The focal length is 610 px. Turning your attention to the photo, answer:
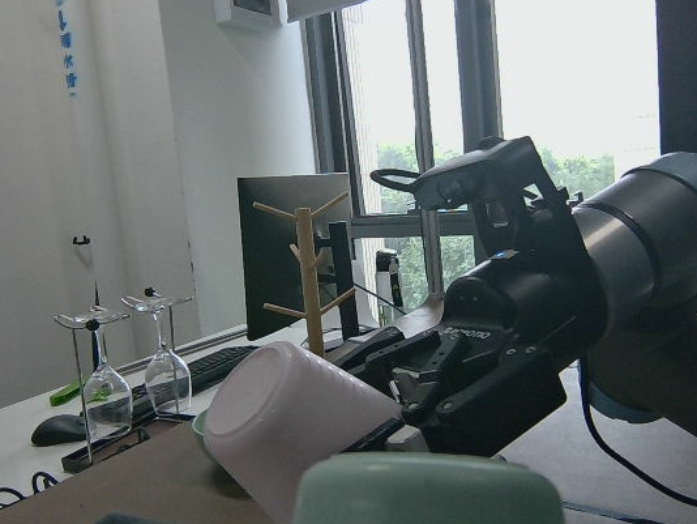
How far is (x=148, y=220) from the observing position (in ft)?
8.666

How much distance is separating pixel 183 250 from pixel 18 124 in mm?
899

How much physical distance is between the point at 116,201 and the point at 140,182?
175mm

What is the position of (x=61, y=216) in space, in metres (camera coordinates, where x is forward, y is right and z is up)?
(2.806, -1.299, 0.208)

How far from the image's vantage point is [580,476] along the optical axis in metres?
0.636

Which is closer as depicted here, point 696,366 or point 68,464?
point 696,366

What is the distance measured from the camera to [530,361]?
0.929 feet

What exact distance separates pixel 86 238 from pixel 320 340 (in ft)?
7.526

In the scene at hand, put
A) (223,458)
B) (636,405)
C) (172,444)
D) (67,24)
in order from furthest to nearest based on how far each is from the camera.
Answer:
(67,24) → (172,444) → (636,405) → (223,458)

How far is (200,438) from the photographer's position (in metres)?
0.709

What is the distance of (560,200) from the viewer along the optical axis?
343 mm

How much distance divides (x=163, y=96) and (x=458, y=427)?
247.2 cm

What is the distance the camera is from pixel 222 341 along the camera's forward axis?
1.755 metres

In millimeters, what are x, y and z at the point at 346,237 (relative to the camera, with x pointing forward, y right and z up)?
(1398, -4, 57)

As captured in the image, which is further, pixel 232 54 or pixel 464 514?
pixel 232 54

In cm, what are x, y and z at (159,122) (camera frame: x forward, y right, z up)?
(252.0, -77.1, 57.3)

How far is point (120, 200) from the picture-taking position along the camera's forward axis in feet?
8.873

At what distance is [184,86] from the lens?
2.548 metres

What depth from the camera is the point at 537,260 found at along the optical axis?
358 mm

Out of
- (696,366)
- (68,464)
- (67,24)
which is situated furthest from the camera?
(67,24)

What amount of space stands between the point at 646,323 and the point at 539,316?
0.142m

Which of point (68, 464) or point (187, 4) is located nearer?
point (68, 464)

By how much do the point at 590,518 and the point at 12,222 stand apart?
268.8 cm
